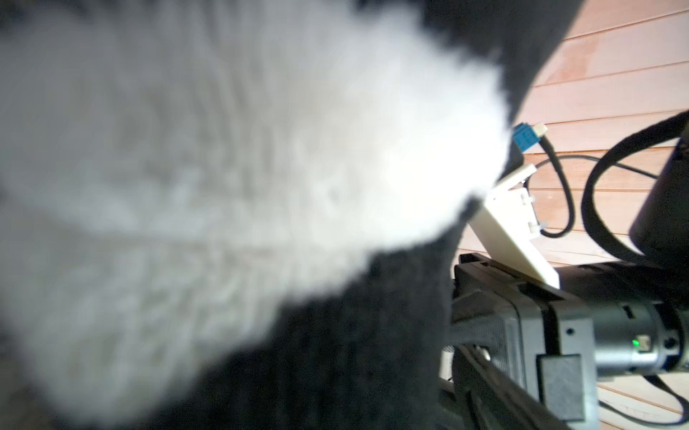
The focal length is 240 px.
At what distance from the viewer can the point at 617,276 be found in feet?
0.455

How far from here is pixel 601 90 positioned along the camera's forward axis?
42.2 centimetres

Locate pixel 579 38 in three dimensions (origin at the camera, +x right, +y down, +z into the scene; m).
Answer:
(0.424, -0.298, 0.427)

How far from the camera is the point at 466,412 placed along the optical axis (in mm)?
85

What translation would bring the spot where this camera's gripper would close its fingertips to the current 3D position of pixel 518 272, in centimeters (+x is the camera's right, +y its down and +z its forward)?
(11.1, -1.8, 5.5)

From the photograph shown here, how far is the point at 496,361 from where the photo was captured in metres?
0.106

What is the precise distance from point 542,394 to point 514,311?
0.032 meters

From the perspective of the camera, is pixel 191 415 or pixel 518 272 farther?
pixel 518 272

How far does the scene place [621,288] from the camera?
0.130m

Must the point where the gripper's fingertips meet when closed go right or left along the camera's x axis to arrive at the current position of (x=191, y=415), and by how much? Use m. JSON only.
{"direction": "left", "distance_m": 0.037}

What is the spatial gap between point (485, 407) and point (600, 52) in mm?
619

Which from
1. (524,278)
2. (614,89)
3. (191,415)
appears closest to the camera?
(191,415)

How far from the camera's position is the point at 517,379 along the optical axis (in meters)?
0.101

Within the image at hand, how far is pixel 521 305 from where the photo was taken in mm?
112

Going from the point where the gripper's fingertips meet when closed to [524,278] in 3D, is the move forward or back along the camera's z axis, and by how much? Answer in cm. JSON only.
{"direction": "forward", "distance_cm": 4.5}

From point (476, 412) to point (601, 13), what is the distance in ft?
2.116

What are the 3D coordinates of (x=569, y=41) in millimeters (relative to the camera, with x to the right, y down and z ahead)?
(414, -297, 434)

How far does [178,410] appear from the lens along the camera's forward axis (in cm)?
5.8

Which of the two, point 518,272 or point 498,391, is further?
point 518,272

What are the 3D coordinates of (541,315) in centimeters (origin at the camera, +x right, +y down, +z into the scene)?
(8.9, 4.1, 10.7)

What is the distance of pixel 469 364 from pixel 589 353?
0.063 meters

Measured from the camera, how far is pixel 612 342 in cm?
11.6

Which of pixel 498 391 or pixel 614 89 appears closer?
pixel 498 391

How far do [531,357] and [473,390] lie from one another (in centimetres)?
4.3

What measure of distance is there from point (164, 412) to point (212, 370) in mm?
13

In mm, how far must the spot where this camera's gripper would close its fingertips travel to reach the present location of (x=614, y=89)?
624

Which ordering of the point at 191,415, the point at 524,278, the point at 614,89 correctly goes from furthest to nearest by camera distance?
the point at 614,89, the point at 524,278, the point at 191,415
